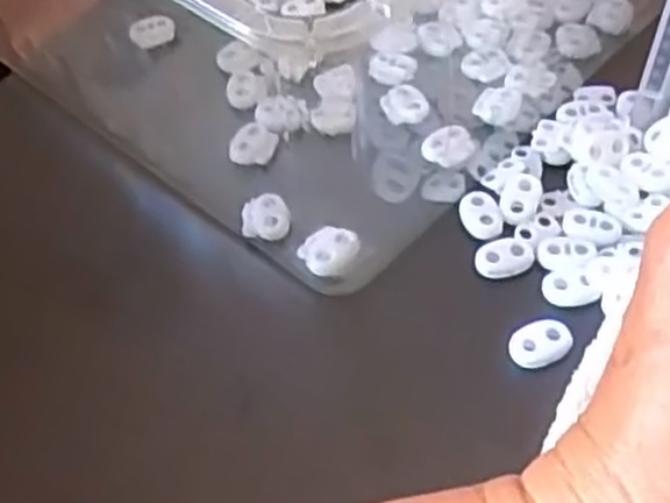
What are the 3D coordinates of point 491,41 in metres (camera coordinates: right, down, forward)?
(0.073, -0.098, 0.418)

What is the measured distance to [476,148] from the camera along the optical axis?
378mm

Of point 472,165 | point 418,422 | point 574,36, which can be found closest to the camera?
point 418,422

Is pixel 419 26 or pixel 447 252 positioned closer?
pixel 447 252

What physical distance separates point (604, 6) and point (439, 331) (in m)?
0.198

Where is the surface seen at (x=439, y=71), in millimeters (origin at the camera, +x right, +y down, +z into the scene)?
(48, -82, 408)

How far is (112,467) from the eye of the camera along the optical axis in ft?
1.065

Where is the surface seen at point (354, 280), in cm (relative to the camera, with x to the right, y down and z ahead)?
(0.7, 1.1, 34.6)

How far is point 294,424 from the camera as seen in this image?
1.103 ft

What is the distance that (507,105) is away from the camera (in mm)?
393

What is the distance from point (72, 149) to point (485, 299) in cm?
19.8

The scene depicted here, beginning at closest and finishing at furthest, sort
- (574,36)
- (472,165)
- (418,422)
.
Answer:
1. (418,422)
2. (472,165)
3. (574,36)

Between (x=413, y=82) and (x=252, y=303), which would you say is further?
(x=413, y=82)

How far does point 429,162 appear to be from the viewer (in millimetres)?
375

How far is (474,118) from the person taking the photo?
1.275 ft

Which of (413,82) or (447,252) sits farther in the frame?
(413,82)

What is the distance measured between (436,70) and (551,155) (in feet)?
0.234

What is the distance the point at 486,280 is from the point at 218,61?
193 mm

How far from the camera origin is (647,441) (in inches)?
7.10

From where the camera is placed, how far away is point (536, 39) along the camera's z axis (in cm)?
41.8

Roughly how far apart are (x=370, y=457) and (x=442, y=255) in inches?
3.19

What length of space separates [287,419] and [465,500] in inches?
5.60

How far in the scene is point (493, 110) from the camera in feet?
1.283
